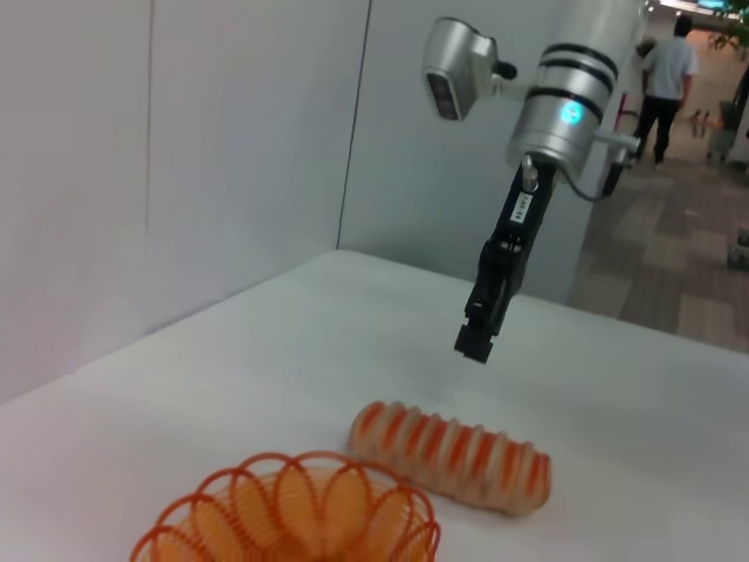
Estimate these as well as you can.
Q1. Let's figure out how wide the bread at [452, 454] is. Answer in a sentence.
A1. Width-wise, the bread at [452, 454] comes in at 2.0 inches.

Q2. Let me know the length of the bread at [452, 454]. Answer in a sentence.
A2. A ruler laid along the bread at [452, 454] would read about 5.4 inches.

Q3. Compute the depth of the bread at [452, 454] in camera coordinates. Answer in a sentence.
A3. Along the camera's viewing axis, the bread at [452, 454] is 18.6 inches out.

